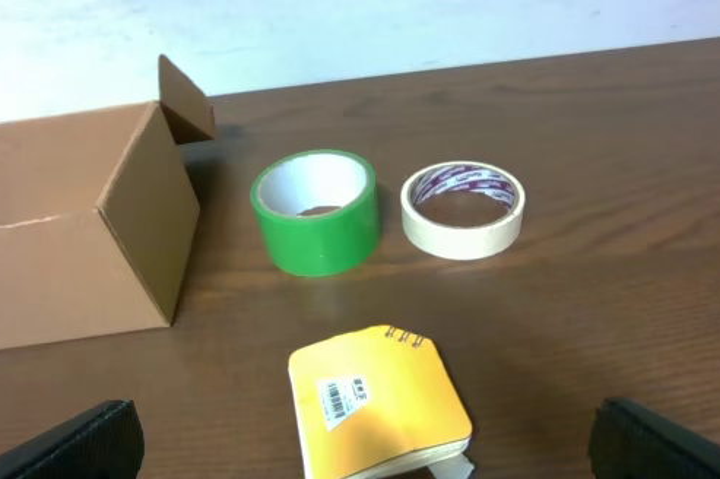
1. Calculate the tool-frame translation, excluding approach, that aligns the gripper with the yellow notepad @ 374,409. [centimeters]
You'd move 0.5 cm right and 9.2 cm down.
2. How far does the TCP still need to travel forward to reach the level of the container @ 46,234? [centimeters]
Looks like 15.7 cm.
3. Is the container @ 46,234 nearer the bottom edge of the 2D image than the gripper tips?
No.
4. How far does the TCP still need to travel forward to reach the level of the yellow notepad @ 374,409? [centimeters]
Looks like 11.0 cm.
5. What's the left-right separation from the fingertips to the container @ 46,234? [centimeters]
Just about 16.7 cm left.
